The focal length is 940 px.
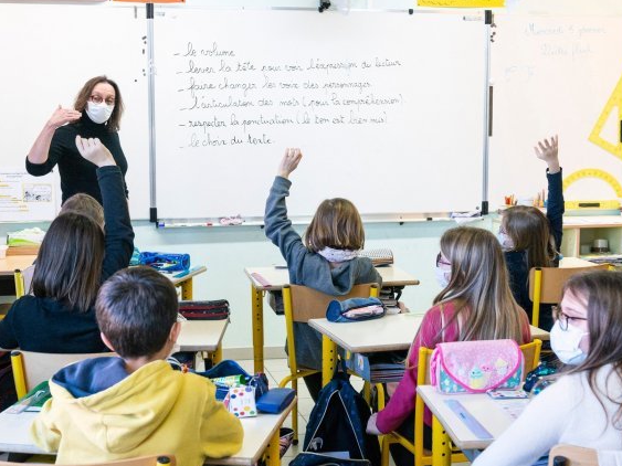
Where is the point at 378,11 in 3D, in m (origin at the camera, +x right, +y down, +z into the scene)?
(0.40, -1.32, 5.63)

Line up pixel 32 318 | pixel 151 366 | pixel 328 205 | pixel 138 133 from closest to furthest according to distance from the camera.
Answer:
pixel 151 366 → pixel 32 318 → pixel 328 205 → pixel 138 133

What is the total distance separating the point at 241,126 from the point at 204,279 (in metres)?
0.94

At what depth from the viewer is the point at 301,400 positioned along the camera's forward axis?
4817 mm

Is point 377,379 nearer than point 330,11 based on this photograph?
Yes

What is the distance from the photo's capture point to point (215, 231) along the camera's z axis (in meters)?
5.65

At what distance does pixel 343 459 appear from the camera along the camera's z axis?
2923 millimetres

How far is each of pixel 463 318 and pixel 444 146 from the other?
120 inches

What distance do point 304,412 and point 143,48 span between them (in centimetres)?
229

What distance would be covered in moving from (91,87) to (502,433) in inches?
130

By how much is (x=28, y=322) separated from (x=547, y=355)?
1952mm

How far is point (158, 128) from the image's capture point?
547 cm

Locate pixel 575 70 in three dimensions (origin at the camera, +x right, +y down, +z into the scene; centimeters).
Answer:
(165, -102, 590)

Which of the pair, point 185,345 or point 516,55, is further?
point 516,55

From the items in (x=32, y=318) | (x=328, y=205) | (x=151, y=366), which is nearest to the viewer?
(x=151, y=366)

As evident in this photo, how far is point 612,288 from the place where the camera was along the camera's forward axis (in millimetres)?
1966

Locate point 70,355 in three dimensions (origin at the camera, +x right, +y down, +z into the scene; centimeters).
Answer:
(-68, 34, 267)

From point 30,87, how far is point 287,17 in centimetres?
152

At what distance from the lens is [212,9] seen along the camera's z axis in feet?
18.0

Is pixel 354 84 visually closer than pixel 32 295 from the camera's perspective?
No

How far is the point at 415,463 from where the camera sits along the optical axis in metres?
2.86

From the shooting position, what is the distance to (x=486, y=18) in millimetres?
5729

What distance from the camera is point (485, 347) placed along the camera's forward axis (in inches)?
97.8
